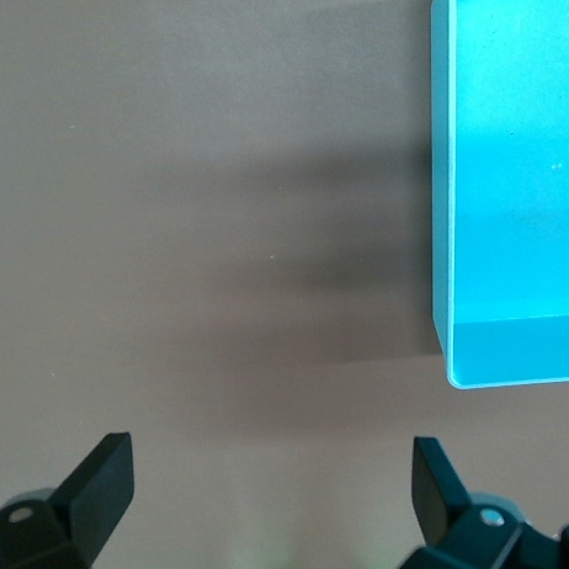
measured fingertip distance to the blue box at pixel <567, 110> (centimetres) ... 40.2
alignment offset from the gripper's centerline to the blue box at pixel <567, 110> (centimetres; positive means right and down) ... [24.0, -17.4]
